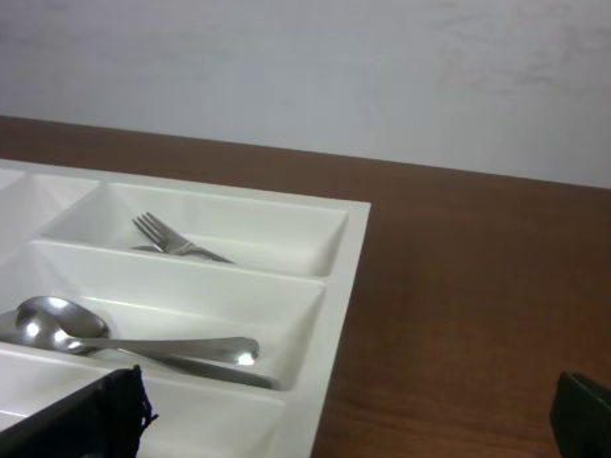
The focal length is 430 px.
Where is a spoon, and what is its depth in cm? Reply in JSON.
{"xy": [54, 324], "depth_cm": 30.6}
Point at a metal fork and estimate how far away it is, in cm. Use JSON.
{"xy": [162, 236], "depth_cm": 42.9}
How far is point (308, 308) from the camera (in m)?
0.330
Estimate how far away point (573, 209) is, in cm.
53.5
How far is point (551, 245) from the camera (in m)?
0.466
